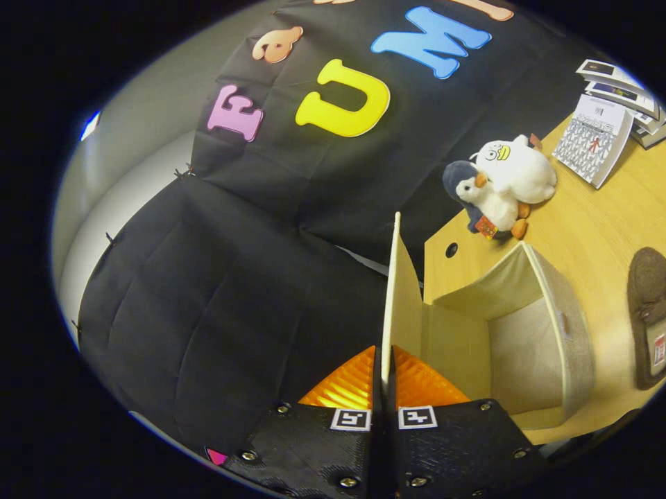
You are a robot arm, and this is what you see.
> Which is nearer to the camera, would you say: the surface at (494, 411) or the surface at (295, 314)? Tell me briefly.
I'd say the surface at (494, 411).
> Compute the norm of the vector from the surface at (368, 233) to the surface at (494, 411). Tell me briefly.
Approximately 0.997 m.
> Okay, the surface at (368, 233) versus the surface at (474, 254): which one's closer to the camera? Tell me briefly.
The closer one is the surface at (474, 254).
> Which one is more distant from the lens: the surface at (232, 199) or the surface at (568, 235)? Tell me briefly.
The surface at (232, 199) is more distant.
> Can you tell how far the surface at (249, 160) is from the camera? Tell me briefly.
It's roughly 0.919 m from the lens.
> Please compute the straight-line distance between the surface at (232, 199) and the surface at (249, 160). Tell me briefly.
roughly 0.239 m
